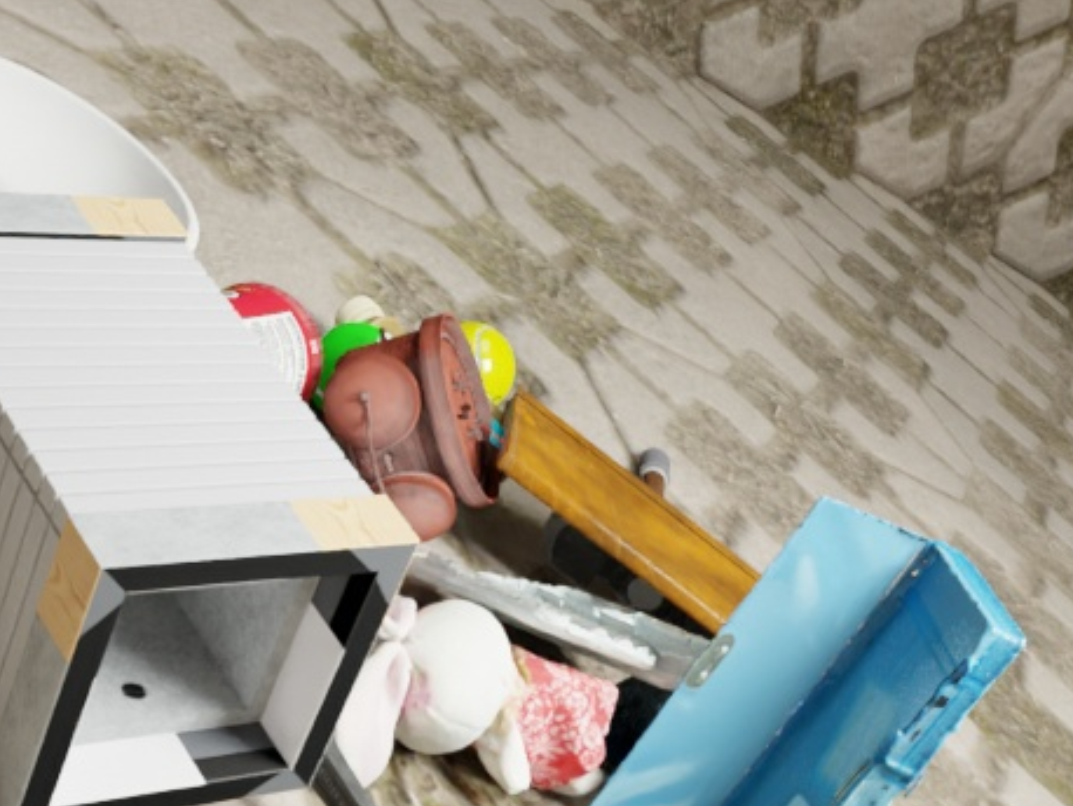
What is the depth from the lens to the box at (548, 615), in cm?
120.2
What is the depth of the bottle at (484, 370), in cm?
143.4
